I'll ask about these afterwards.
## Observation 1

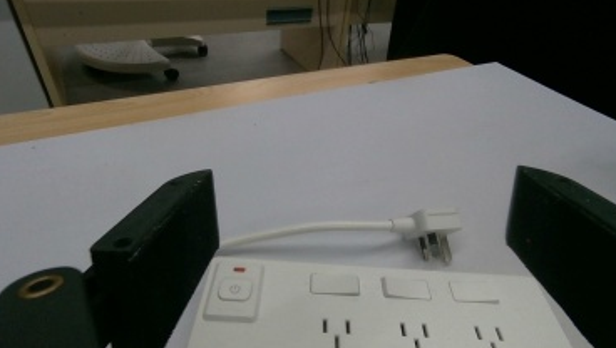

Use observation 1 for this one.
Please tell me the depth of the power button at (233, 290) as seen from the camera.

approximately 0.210 metres

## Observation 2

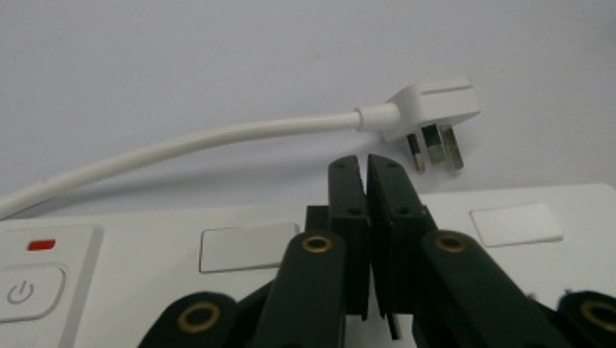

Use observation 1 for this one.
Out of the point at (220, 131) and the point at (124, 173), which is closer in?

the point at (124, 173)

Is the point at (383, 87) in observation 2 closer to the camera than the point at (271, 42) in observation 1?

yep

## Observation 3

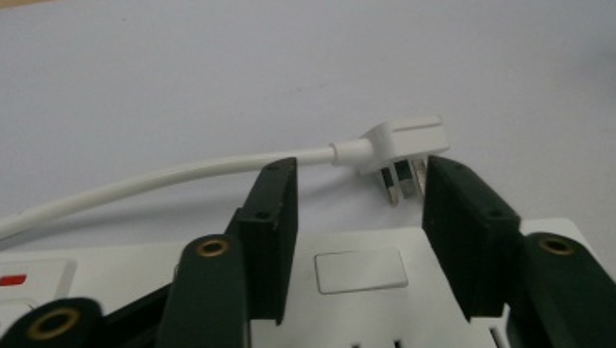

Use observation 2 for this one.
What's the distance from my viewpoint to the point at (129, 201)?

approximately 0.148 metres

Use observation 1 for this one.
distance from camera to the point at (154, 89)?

approximately 1.652 metres

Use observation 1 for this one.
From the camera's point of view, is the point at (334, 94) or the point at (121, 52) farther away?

the point at (121, 52)

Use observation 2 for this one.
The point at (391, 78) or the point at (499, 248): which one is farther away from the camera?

the point at (391, 78)

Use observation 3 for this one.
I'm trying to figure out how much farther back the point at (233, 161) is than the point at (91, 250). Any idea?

approximately 0.028 metres

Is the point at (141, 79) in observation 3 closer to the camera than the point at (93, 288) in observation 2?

nope

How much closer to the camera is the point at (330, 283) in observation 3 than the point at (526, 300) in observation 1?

0.107 metres

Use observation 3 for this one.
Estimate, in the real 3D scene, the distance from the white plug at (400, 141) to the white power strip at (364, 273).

approximately 0.060 metres

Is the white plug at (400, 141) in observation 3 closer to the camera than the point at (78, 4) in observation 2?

yep

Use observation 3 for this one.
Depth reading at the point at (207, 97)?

approximately 0.210 metres

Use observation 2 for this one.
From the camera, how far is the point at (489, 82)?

approximately 0.207 metres

